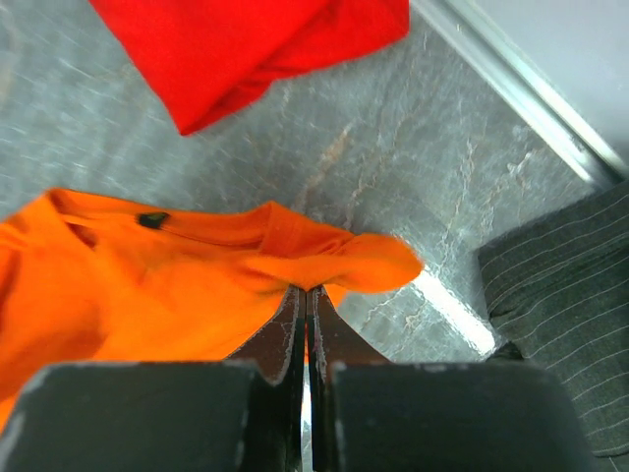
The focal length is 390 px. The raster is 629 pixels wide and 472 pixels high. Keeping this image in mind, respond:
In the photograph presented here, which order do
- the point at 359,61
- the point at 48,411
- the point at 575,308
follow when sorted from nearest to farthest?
the point at 48,411
the point at 575,308
the point at 359,61

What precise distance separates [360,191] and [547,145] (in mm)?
130

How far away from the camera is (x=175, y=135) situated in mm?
282

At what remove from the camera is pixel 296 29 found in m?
0.245

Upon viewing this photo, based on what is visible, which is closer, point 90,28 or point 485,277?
point 485,277

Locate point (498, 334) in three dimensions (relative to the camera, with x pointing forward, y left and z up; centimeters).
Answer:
(26.9, -13.1, -6.9)

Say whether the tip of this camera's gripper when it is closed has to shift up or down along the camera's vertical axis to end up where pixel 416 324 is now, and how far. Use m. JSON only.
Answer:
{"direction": "down", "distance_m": 0.042}

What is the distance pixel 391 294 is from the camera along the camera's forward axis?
274 millimetres

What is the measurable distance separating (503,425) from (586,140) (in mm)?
318

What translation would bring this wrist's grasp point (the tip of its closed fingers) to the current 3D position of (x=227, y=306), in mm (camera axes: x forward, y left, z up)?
(111, 56, -26)

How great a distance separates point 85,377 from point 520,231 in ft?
0.916

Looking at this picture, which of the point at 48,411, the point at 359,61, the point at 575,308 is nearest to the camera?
the point at 48,411

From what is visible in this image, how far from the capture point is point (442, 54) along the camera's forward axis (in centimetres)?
26.0

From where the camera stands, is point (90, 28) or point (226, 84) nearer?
point (226, 84)

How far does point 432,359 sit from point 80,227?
0.275m

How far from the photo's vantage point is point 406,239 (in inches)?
10.65

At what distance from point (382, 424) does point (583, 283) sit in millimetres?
267

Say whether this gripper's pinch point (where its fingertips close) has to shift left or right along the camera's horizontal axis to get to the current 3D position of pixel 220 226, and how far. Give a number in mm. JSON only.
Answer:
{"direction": "left", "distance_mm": 64}

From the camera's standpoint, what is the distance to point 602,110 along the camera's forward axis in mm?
265

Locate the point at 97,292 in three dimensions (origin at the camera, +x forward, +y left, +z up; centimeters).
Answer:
(28.2, 15.9, -4.1)

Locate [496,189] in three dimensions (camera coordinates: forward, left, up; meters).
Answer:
(0.262, -0.126, 0.033)

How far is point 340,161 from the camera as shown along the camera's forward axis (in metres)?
0.272

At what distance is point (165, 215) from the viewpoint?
0.279 metres

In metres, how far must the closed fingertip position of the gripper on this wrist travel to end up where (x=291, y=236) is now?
0.118

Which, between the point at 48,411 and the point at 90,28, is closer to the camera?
the point at 48,411

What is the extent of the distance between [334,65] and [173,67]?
0.108 m

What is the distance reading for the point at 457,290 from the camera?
27.0cm
